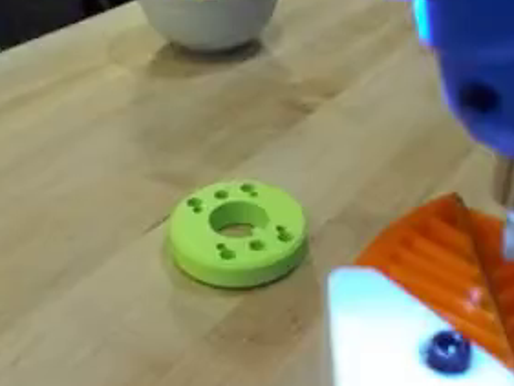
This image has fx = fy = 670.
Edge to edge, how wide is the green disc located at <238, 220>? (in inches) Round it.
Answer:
It's about 3 inches across.
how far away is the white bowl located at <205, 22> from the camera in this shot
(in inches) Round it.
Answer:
The depth is 24 inches.
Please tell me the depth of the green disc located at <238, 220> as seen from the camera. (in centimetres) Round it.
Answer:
45 centimetres, roughly.
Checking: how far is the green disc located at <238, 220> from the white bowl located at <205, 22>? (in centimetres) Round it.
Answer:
Looks like 25 centimetres.
